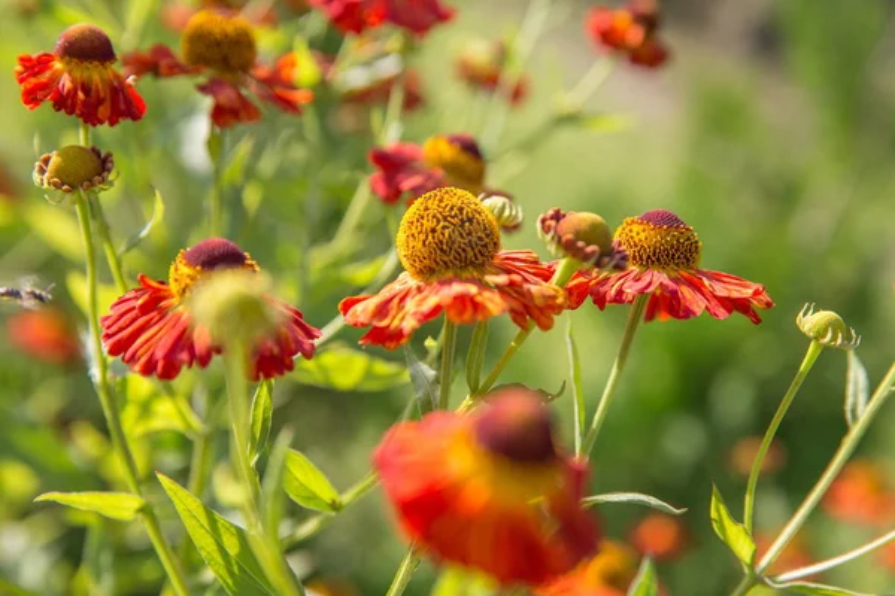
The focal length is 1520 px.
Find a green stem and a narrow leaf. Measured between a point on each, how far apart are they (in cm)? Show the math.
Green stem: pixel (773, 431), depth ≈ 29.0 cm
Narrow leaf: pixel (349, 371), depth ≈ 36.4 cm
Offset in the image plane ≈ 8.6 cm
Depth offset = 36.4 − 29.0 = 7.4 cm
Straight-line distance = √(offset in the image plane² + depth offset²) = √(8.6² + 7.4²) = 11.3 cm
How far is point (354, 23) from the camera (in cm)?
40.0
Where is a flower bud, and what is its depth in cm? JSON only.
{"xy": [234, 307], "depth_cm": 22.3}
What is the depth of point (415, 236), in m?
0.296
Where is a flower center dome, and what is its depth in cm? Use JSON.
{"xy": [448, 236], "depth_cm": 29.2}
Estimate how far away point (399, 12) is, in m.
0.412
